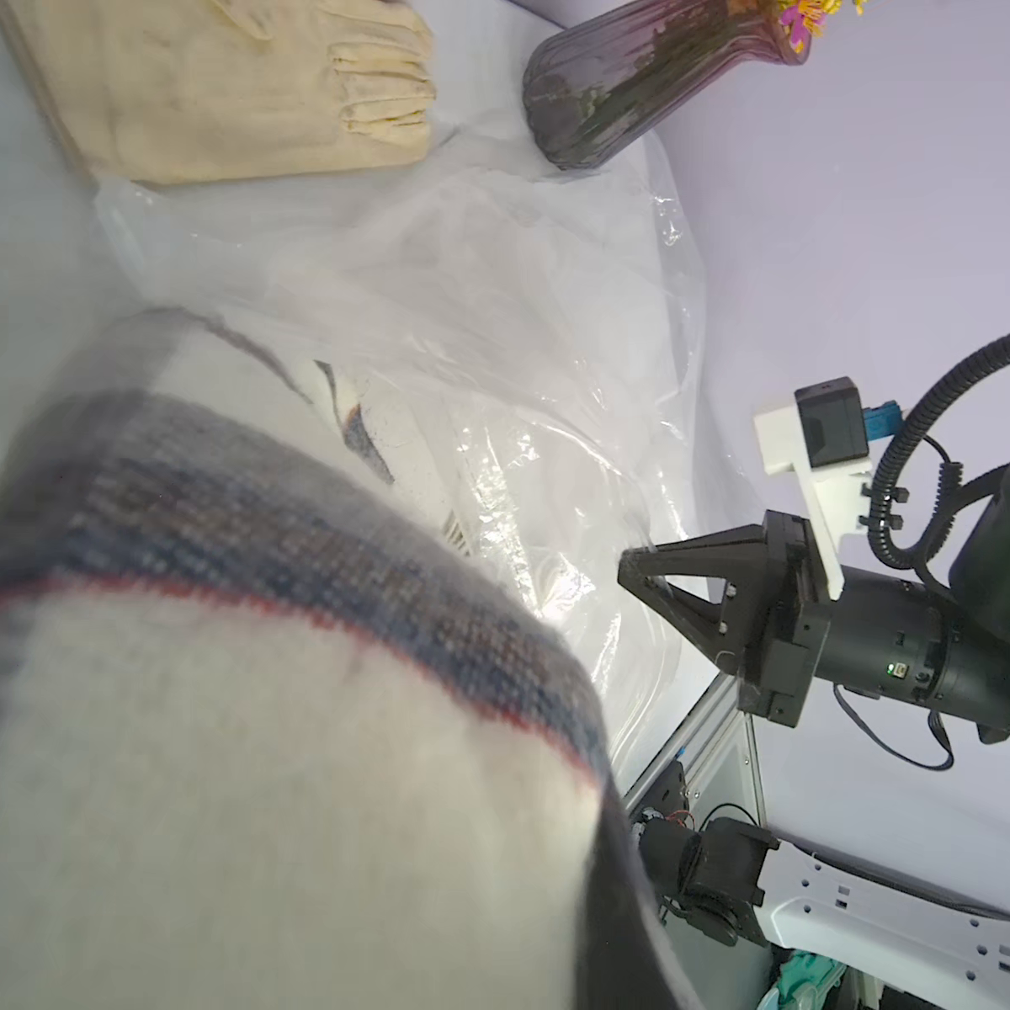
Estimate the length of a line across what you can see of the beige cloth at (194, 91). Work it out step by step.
Real span ≈ 22.5 cm
Opposite edges: (36, 91), (433, 91)
Apparent span = 433 - 36 = 397 px
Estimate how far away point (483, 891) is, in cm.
5.9
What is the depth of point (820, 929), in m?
0.45
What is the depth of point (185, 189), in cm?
29.5
